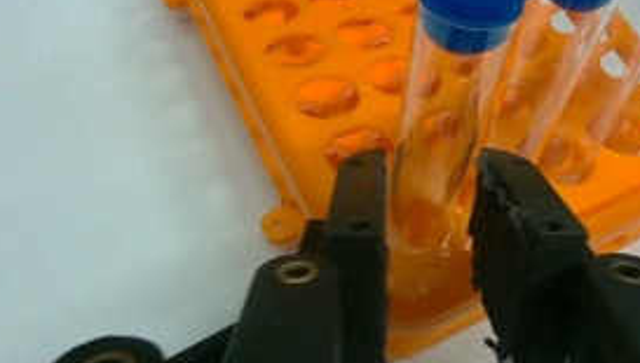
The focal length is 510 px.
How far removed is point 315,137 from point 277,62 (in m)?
0.034

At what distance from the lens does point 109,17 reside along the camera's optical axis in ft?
0.826

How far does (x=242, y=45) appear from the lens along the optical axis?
0.516 ft

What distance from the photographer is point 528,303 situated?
72 millimetres

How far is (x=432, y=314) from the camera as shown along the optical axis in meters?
0.095

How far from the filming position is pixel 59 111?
0.705 ft

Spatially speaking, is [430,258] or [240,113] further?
[240,113]

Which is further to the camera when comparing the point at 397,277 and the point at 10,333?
the point at 10,333

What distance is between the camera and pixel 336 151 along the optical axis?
0.134m

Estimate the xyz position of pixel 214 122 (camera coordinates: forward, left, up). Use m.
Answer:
(0.207, 0.040, 0.023)

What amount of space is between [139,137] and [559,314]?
0.171 meters

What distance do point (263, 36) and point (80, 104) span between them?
97 millimetres

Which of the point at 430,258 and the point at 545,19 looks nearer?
the point at 545,19

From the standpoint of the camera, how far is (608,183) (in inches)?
4.67

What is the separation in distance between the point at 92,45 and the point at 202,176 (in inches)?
3.82

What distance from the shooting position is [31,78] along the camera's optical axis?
22.7 cm

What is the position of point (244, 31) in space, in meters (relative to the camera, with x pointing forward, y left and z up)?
(0.161, 0.023, 0.046)
